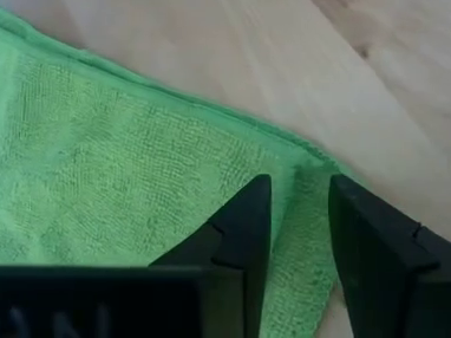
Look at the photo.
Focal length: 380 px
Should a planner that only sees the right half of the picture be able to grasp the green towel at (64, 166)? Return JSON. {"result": "no"}
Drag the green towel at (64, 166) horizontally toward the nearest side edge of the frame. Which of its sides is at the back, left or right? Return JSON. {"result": "right"}
